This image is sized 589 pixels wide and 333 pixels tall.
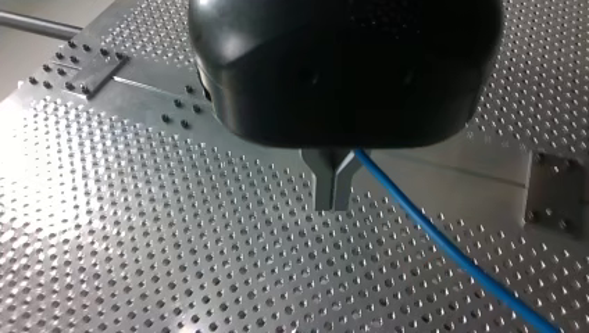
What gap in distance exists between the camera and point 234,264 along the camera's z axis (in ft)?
1.421

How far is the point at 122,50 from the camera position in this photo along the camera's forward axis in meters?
0.663

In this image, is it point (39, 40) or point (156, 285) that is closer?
point (156, 285)

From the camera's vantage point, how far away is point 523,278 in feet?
1.316

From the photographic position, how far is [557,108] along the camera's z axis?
527 millimetres

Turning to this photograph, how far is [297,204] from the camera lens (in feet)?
1.544

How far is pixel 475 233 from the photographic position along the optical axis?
0.433 metres

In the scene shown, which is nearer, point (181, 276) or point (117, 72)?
point (181, 276)

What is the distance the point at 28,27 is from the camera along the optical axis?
0.785 m

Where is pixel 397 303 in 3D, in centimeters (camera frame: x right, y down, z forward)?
(9.2, 11.6, 39.6)

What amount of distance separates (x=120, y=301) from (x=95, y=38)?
470mm

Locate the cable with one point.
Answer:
[445, 243]

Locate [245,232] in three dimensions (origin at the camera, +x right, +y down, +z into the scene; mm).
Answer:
(-59, 58, 459)

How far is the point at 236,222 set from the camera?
0.463 meters

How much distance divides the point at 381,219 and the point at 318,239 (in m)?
0.070

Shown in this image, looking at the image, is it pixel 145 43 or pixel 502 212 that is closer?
pixel 502 212

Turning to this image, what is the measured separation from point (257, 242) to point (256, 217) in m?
0.032

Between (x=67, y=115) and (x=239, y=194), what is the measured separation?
29.0 cm
